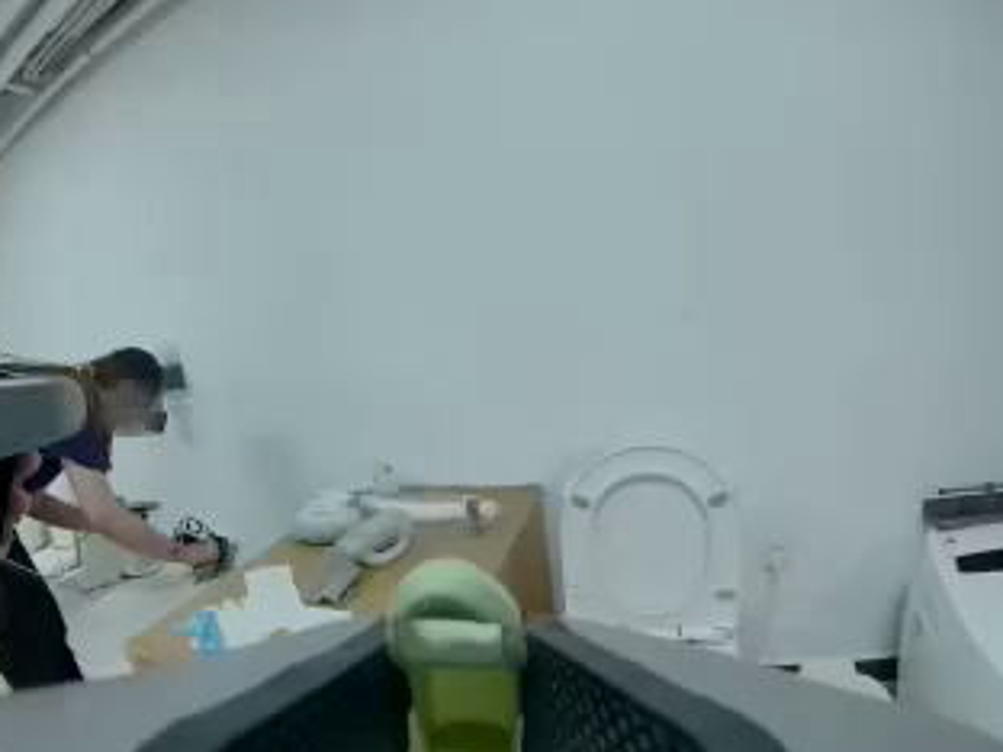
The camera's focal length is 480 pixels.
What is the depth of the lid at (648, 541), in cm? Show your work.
Physical size ≈ 36.3 cm
Endpoints: (560, 541), (737, 541)
Apparent size = 737 - 560 = 177 px
Depth = focal length · physical size / apparent size = 480 · 36.3 / 177 = 98.4 cm
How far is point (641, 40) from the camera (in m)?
0.964
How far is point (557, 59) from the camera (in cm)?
103.9
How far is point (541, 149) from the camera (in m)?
1.098
